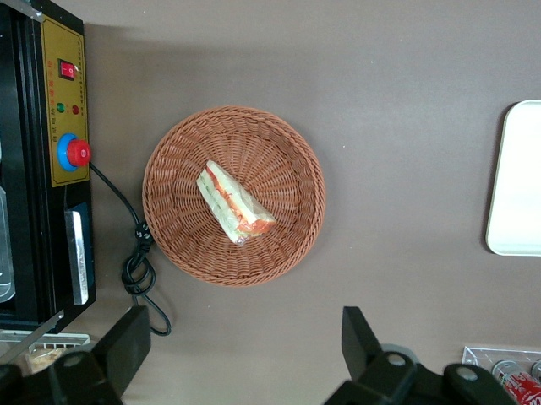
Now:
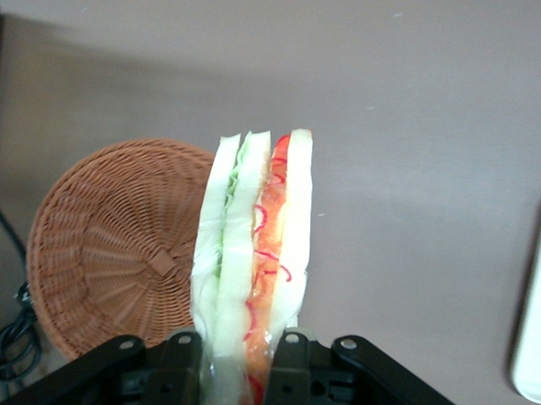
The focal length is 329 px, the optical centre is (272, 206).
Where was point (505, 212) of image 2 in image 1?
[475, 126]
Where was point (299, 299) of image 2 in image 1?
moved
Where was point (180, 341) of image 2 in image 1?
on the gripper
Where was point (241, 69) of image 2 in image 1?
[272, 44]
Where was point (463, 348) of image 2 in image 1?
[453, 228]
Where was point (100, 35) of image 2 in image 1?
[160, 31]
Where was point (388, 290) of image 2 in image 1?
[397, 194]
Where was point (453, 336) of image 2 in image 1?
[445, 220]
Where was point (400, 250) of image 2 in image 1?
[403, 164]
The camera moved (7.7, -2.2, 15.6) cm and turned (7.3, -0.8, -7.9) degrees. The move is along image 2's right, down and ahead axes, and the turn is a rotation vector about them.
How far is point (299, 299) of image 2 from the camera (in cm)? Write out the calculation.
In image 1: it moved, so can't triangulate
Depth ≈ 12.8 cm
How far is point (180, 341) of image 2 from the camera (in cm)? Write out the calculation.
In image 1: it moves with the camera, so can't triangulate
Depth ≈ 11.5 cm
